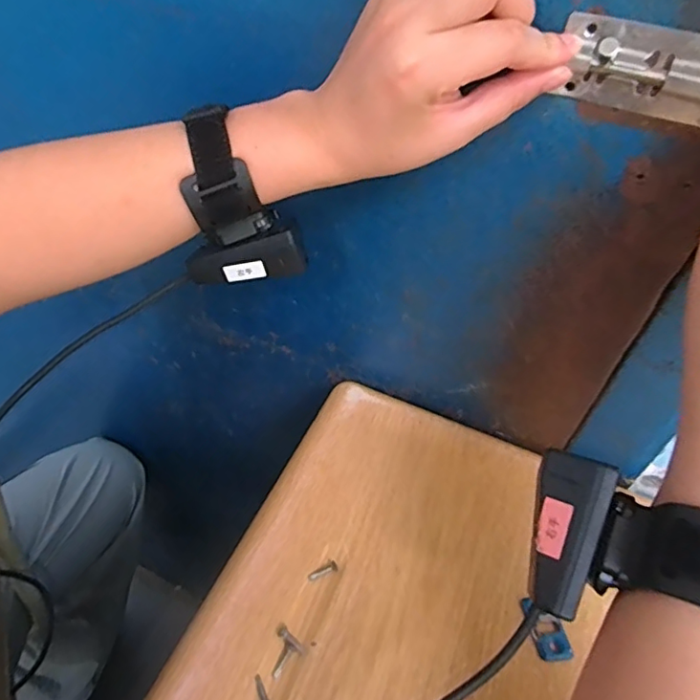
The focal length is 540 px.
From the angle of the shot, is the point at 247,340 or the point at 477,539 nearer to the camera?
the point at 477,539

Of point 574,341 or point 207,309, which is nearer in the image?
point 574,341

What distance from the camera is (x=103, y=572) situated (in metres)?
0.638

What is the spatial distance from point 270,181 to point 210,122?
3.9 centimetres

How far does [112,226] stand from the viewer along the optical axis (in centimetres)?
26.4

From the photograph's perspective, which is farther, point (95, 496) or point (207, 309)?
point (95, 496)

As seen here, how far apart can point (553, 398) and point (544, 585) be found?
0.169 m

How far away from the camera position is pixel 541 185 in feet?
0.974

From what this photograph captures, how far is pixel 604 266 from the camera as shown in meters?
0.310

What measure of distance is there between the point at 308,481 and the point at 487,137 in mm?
236

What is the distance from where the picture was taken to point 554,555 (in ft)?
0.775

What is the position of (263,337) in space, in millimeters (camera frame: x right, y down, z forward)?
(-74, -11, 456)

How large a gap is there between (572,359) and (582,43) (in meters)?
0.181

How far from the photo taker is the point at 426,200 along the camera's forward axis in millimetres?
327

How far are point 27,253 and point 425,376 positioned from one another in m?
0.276

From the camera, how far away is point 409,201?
33.1 centimetres

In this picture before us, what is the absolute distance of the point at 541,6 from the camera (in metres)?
0.250

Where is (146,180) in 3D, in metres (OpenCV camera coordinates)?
(-0.100, -0.083, 0.260)

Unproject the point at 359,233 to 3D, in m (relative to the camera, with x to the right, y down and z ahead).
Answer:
(0.005, -0.076, 0.359)

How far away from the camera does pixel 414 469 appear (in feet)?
1.261

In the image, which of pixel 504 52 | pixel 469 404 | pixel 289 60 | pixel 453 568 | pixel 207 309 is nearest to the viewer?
pixel 504 52

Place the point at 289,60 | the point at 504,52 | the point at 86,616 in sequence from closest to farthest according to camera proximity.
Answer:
the point at 504,52, the point at 289,60, the point at 86,616
